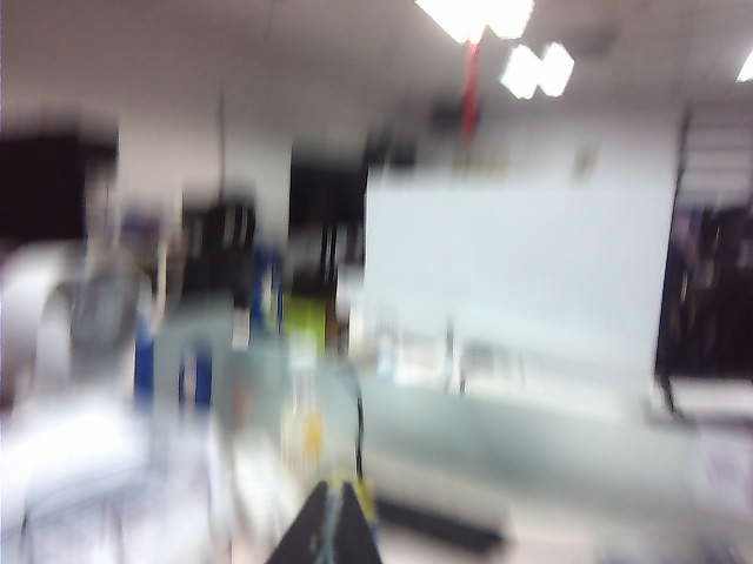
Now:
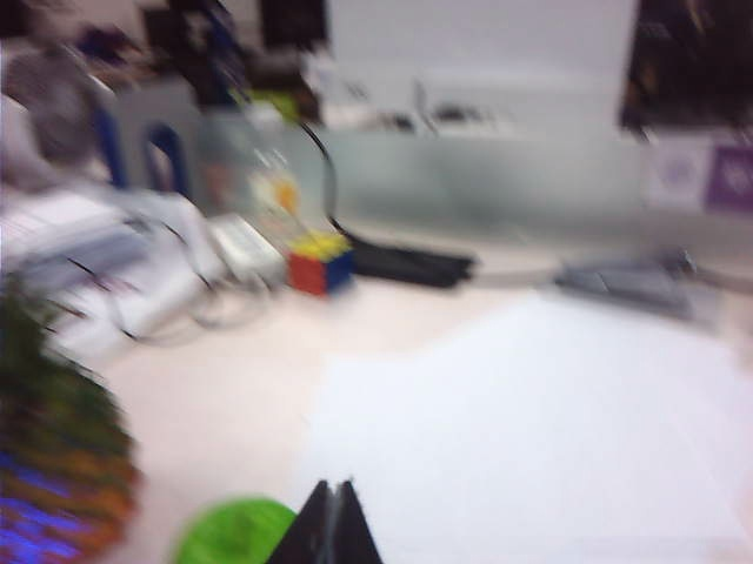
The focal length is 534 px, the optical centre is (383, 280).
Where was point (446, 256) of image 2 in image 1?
[478, 528]
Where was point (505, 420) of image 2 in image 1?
out of view
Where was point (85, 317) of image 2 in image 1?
out of view
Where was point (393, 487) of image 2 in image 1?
out of view
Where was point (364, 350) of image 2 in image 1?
out of view
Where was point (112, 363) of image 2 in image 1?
out of view
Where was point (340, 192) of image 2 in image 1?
[368, 434]
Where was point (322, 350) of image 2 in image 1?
out of view
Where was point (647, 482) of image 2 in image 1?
out of view
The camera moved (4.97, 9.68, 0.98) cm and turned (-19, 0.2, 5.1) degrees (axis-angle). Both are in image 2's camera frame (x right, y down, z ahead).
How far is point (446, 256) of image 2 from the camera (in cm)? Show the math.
In image 1: (478, 528)
Lens distortion: small
With the camera's turn undone = (478, 528) rotated by (19, -0.2, -5.1) degrees = (480, 327)
Disparity in y = 327 - 256 = 71 px
Pixels from centre = 327 - 280 = 47 px
Depth = (focal length * move down - pixels from centre * move ahead) / disparity = (534 * 9.68 - 47 * 0.98) / 71 = (5169.12 - 46.06) / 71 = 5123.06 / 71 = 72.2 cm
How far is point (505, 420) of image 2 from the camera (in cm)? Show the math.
In image 1: out of view, so can't triangulate
Estimated depth ~ 43.9 cm
